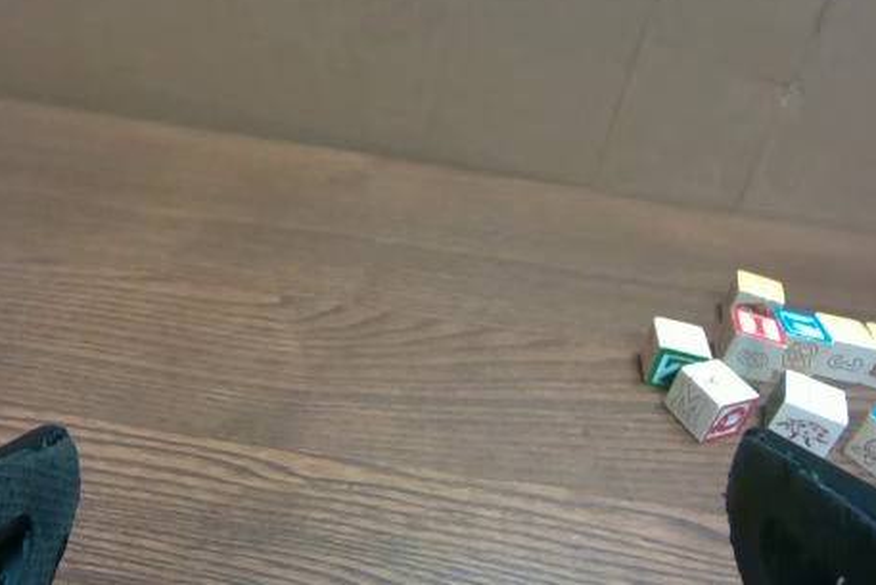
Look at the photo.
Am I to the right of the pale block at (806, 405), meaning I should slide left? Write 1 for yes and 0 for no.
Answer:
0
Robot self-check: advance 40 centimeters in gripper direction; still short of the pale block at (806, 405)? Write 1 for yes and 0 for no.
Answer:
0
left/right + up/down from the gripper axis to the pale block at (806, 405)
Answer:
22.2 centimeters to the right, 15.3 centimeters down
